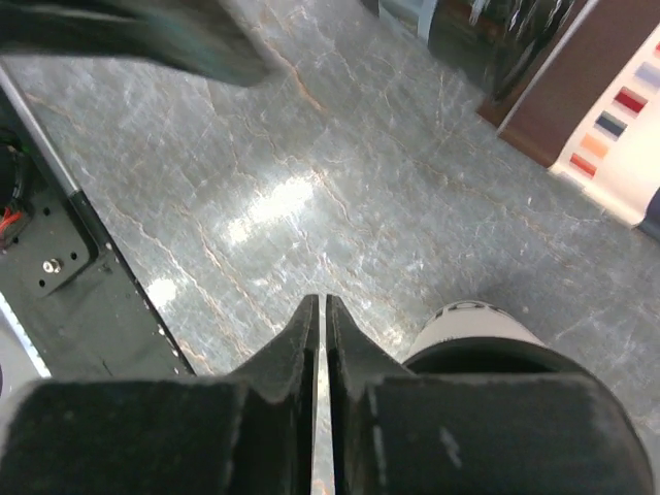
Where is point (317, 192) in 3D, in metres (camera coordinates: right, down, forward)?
(-0.007, -0.035, 0.256)

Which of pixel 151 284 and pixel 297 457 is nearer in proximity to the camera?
pixel 297 457

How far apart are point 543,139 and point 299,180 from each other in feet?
0.460

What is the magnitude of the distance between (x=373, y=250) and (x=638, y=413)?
17.4cm

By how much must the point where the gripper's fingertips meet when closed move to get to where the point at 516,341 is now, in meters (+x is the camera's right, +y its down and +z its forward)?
(0.063, 0.010, -0.018)

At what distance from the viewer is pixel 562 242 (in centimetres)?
22.3

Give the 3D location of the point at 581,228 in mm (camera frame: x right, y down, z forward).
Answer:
(139, -11, 219)

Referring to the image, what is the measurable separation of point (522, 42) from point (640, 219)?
11.1 cm

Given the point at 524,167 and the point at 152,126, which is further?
the point at 152,126

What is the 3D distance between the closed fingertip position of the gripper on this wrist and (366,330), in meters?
0.117

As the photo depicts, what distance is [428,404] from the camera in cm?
3.3

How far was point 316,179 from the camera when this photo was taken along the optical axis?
0.255 m

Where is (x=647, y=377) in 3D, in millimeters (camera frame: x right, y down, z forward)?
(176, 71, 220)

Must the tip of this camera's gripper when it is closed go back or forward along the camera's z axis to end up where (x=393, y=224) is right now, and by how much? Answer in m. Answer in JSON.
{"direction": "forward", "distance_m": 0.097}

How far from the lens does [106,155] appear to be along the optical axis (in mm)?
293

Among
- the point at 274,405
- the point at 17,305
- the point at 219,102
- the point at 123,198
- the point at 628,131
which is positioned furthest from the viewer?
the point at 17,305

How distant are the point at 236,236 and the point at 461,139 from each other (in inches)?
6.11

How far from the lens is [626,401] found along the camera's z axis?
0.735ft

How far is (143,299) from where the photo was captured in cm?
30.0

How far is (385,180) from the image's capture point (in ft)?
0.800

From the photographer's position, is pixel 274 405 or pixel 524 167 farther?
pixel 524 167

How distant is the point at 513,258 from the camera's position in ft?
0.755

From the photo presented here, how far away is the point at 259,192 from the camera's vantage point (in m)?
0.266

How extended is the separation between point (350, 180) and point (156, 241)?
14.9 cm

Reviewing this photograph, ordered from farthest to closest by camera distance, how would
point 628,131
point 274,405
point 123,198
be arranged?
point 123,198, point 628,131, point 274,405

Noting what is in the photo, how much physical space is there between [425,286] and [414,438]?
221mm

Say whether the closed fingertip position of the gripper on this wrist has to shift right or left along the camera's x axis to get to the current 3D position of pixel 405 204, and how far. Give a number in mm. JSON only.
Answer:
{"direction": "right", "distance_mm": 49}
